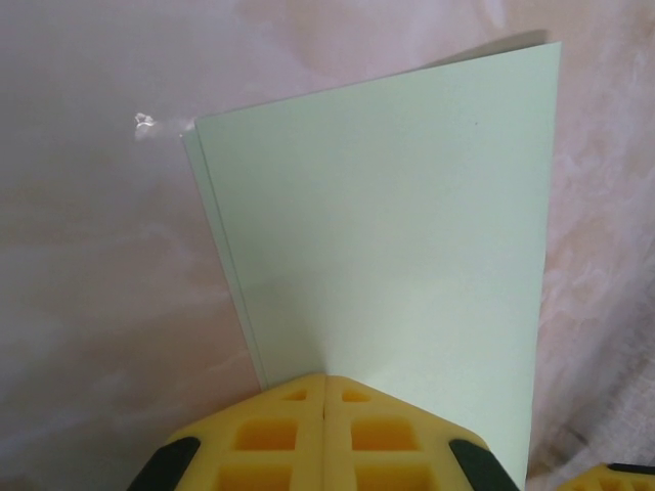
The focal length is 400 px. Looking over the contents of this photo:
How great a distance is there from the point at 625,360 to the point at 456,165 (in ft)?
0.712

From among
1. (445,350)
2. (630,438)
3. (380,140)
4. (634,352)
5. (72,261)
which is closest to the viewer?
(72,261)

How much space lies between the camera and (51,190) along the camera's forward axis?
0.052 meters

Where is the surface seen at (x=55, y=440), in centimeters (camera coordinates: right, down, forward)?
(-4.1, 3.0, 6.2)

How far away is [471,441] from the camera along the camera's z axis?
0.210 feet

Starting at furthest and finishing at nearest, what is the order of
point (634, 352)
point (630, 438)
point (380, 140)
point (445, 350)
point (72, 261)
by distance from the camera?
point (630, 438) → point (634, 352) → point (445, 350) → point (380, 140) → point (72, 261)

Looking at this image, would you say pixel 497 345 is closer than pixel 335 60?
No

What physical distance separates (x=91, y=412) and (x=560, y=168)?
135mm

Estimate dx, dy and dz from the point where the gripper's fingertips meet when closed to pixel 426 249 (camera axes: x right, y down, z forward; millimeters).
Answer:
(25, -34, 4)

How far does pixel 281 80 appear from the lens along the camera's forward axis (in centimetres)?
6.4

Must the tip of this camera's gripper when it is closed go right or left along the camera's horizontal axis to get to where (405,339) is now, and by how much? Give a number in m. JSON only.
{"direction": "right", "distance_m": 0.021}

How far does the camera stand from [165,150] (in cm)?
5.8

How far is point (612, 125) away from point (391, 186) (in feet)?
0.327

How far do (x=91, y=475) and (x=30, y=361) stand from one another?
0.025 metres

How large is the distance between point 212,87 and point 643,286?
24.0cm

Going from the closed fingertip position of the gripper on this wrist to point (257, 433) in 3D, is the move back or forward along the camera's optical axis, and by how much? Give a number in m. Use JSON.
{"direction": "back", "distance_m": 0.021}

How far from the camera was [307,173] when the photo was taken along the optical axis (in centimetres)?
7.3

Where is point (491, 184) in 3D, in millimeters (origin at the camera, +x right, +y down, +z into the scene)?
(45, -17, 105)

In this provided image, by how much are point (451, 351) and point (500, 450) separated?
0.079 m

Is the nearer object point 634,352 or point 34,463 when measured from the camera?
point 34,463

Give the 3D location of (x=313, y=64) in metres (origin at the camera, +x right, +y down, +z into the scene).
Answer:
(-0.001, -0.031, 0.067)

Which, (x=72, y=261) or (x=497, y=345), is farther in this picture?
(x=497, y=345)

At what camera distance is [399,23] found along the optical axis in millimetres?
74

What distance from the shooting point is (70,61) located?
0.049 meters

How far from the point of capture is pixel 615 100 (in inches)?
5.09

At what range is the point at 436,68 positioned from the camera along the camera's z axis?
0.269 feet

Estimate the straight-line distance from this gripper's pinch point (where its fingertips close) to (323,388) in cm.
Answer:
1.2
